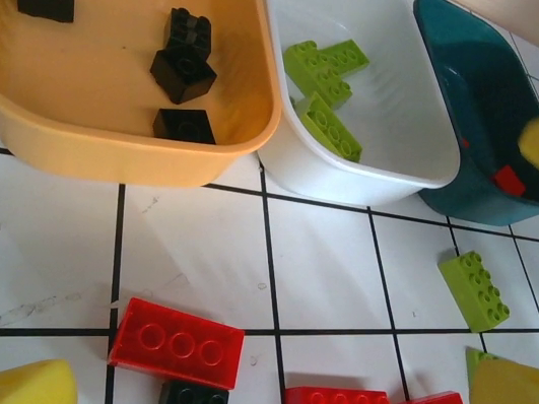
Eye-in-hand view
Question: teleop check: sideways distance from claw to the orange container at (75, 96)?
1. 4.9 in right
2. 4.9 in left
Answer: 2

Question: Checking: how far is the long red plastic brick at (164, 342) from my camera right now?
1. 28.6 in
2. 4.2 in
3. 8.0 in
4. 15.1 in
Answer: 3

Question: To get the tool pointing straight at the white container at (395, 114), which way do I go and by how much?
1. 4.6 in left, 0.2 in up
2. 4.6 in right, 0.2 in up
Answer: 2

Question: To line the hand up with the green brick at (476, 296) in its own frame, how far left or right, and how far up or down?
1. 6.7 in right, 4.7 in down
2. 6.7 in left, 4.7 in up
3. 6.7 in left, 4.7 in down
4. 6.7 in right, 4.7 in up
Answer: 1

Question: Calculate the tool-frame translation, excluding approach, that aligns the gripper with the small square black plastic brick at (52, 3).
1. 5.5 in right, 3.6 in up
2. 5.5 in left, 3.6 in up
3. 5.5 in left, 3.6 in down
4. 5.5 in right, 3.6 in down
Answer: 2

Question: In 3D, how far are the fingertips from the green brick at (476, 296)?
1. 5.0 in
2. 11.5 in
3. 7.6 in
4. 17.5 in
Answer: 2

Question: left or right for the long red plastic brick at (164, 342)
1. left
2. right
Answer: 1

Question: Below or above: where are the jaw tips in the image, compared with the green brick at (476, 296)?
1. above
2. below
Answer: 2

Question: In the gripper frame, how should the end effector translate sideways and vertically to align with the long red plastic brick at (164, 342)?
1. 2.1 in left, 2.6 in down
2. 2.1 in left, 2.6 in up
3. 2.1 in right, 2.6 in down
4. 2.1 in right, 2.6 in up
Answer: 1

